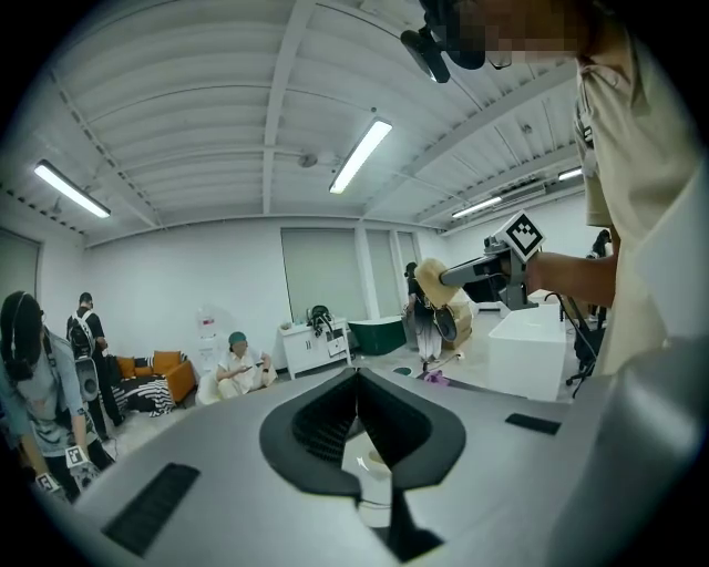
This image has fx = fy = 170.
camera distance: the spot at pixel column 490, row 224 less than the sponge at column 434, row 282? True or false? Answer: false
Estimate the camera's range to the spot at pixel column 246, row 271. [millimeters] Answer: 2495 millimeters
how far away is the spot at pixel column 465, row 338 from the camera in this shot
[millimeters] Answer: 2577 millimeters
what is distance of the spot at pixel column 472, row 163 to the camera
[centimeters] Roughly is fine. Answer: 199 centimeters
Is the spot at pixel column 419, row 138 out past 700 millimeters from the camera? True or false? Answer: true
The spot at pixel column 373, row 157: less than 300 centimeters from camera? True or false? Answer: true
